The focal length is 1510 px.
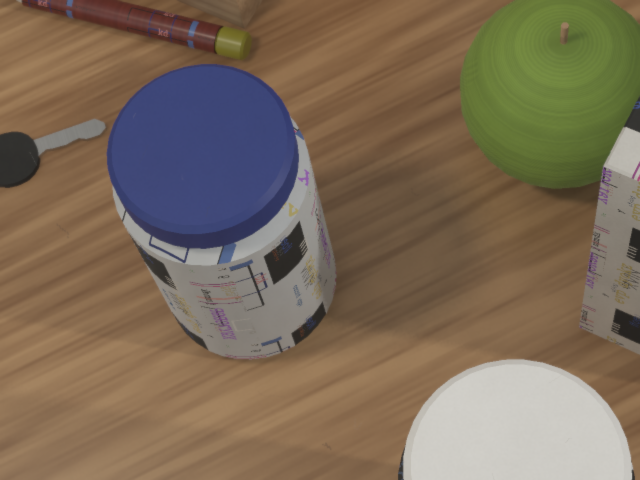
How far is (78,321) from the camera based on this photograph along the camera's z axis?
0.558 metres

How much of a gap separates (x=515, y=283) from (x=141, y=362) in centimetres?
13.9

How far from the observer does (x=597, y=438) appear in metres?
0.373

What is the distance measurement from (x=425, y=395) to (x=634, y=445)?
0.074 metres

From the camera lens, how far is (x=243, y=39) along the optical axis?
58.6 centimetres

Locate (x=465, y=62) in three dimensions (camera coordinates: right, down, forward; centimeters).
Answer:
(5.2, -6.3, 53.6)

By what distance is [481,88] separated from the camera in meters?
0.520

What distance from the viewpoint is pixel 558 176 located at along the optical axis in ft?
1.718

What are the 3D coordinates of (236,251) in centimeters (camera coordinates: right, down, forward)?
(-2.5, 0.3, 45.8)

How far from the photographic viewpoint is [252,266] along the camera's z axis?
0.467 metres

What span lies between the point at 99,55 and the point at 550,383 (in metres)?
0.289

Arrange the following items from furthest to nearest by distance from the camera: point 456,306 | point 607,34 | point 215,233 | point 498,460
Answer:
1. point 456,306
2. point 607,34
3. point 215,233
4. point 498,460

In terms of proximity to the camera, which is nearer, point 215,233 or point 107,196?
point 215,233

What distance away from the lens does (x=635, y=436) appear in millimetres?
519

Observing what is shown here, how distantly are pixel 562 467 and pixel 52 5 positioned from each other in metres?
0.324

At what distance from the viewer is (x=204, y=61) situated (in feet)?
1.960

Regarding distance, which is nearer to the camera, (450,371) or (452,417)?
(452,417)
